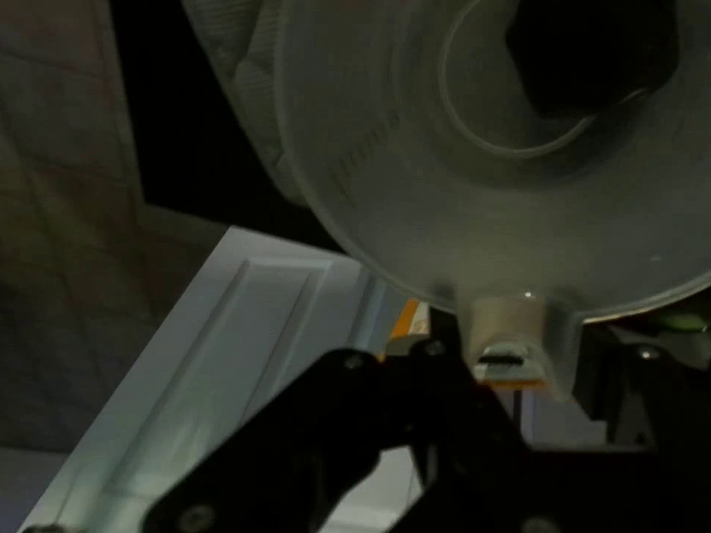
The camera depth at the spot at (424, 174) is 205 mm.
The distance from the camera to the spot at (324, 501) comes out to 108 mm.
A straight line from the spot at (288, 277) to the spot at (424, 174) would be 1170 mm long.
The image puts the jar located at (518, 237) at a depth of 184 mm.
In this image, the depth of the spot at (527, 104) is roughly 219 mm.
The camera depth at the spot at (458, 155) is 224 mm.
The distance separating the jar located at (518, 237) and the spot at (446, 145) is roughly 59 mm.
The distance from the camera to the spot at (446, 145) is 224 mm.
